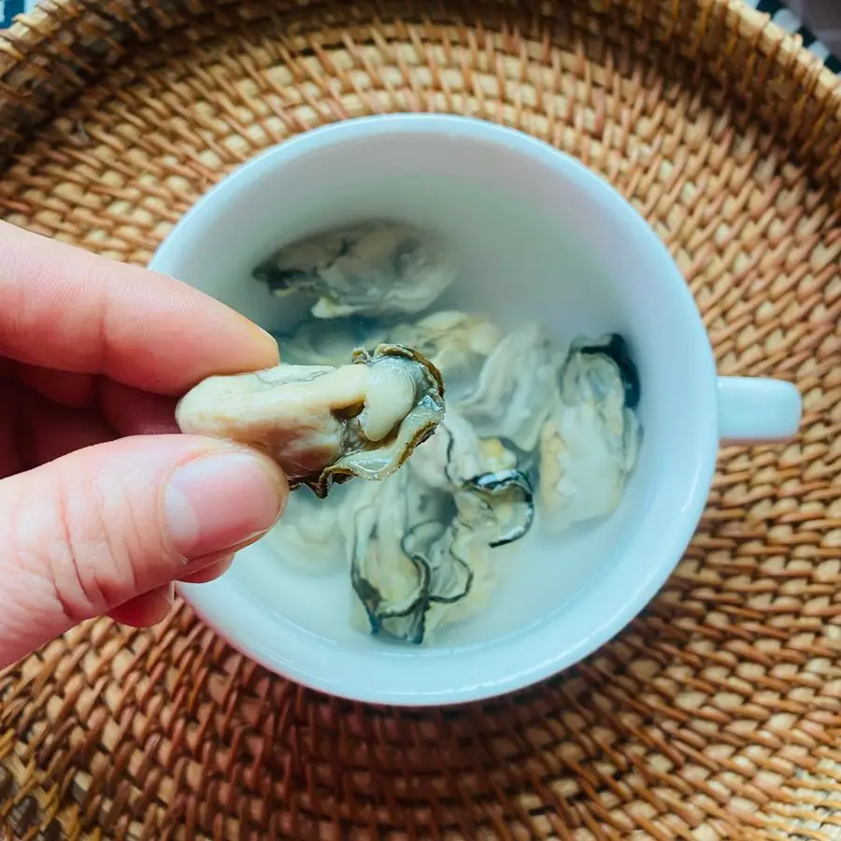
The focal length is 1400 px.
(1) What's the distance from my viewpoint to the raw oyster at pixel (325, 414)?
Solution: 20.1 cm.
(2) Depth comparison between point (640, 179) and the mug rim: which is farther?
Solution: Point (640, 179).
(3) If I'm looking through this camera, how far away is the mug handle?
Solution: 24.0 cm.
